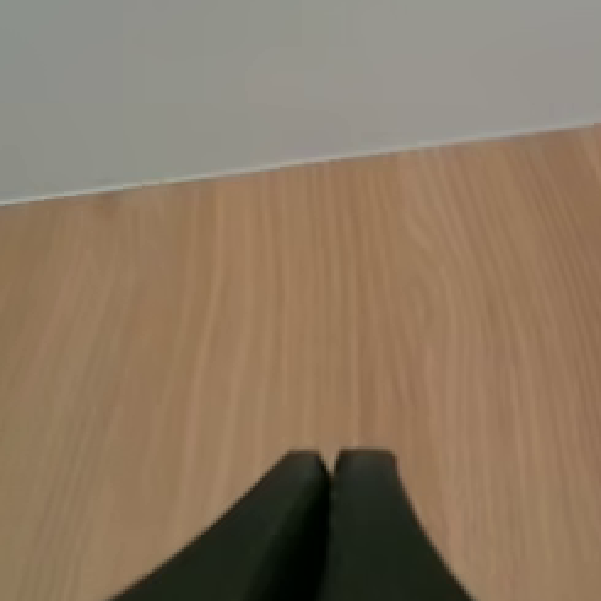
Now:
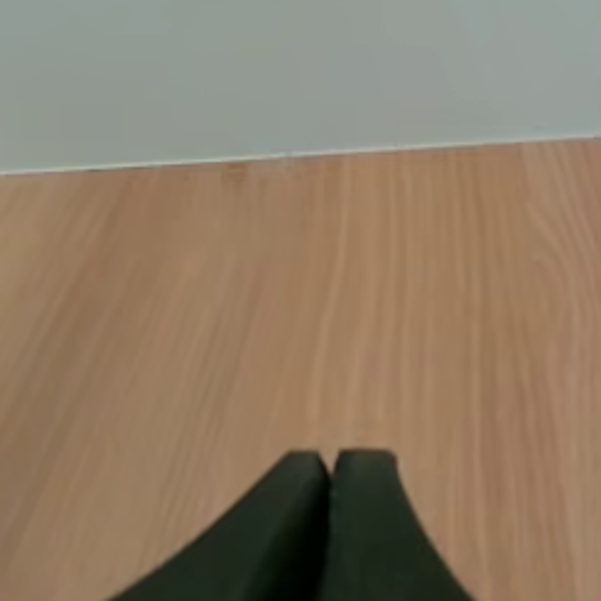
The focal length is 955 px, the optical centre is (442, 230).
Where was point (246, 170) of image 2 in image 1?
[118, 200]
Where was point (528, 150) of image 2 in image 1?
[401, 159]
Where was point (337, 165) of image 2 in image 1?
[211, 188]
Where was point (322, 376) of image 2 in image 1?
[200, 402]
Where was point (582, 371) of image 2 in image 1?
[459, 374]
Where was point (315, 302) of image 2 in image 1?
[191, 328]
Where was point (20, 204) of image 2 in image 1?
out of view
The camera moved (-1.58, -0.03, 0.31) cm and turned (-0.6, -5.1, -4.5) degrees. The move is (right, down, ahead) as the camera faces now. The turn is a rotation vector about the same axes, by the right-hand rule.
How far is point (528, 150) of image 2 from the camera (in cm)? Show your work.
Same point in image 1: (401, 159)
Lens distortion: small
With the camera's turn undone = (401, 159) rotated by (0.6, 5.1, 4.5) degrees = (492, 149)
Shift in x = 492 - 528 = -36 px
Pixels from centre = 492 - 442 = 50 px
Depth = (focal length · move right - pixels from centre · move ahead) / shift = (955 · (-1.58) - 50 · 0.31) / (-36) = (-1508.9 - 15.5) / (-36) = -1524.4 / (-36) = 42.3 cm
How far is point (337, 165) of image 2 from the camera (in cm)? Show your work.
Same point in image 1: (211, 188)
Lens distortion: small
With the camera's turn undone = (211, 188) rotated by (0.6, 5.1, 4.5) degrees = (303, 164)
Shift in x = 303 - 337 = -34 px
Pixels from centre = 303 - 442 = -139 px
Depth = (focal length · move right - pixels from centre · move ahead) / shift = (955 · (-1.58) - (-139) · 0.31) / (-34) = (-1508.9 - (-43.09)) / (-34) = -1465.81 / (-34) = 43.1 cm
